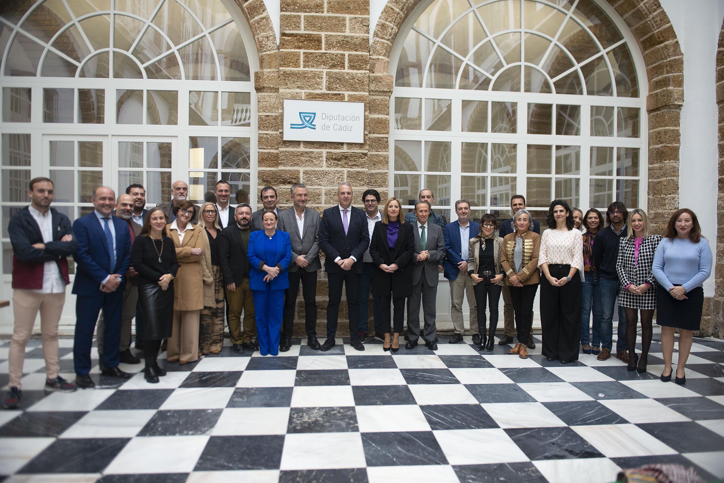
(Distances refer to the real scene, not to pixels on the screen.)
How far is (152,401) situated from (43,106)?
4188 millimetres

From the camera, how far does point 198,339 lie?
4.55m

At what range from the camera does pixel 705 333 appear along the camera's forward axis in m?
5.83

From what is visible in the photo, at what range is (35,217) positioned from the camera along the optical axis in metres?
2.97

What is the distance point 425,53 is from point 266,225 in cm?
324

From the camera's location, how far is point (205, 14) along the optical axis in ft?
18.2

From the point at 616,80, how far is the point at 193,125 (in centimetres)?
583

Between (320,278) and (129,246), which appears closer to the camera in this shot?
(129,246)

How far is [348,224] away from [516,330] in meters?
2.24

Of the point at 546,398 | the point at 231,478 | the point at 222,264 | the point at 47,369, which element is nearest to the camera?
the point at 231,478

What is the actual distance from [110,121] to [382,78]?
11.1 ft

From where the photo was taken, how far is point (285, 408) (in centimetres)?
325

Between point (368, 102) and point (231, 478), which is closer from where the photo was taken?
point (231, 478)

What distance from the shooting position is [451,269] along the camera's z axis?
5227 millimetres

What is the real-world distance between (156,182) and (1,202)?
1.97m

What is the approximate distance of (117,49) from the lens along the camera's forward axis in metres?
5.46

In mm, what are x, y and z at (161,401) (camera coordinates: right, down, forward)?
(-1497, 1189, 3311)

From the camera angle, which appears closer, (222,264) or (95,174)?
(222,264)

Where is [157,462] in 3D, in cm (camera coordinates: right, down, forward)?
(-113, 122, 247)

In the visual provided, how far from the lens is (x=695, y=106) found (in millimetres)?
5984

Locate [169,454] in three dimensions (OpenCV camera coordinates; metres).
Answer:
(-1.11, 1.22, 2.56)

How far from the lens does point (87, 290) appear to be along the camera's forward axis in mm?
3562

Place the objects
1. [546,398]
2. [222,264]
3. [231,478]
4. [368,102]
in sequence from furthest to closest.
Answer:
1. [368,102]
2. [222,264]
3. [546,398]
4. [231,478]
